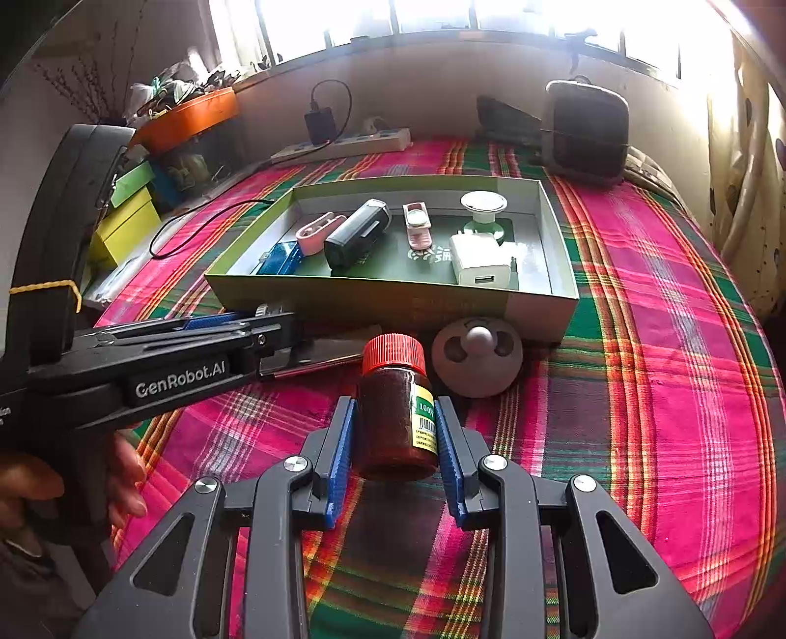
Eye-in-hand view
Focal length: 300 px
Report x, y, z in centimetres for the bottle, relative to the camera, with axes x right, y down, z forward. (0.2, 2.7, 10.2)
